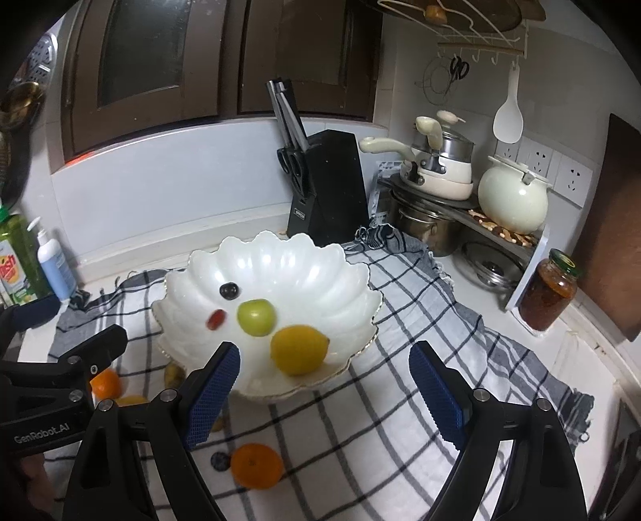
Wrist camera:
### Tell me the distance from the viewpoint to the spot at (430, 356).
9.1 cm

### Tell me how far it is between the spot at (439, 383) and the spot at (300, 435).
20.0 cm

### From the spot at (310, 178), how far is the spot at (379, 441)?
39.8 cm

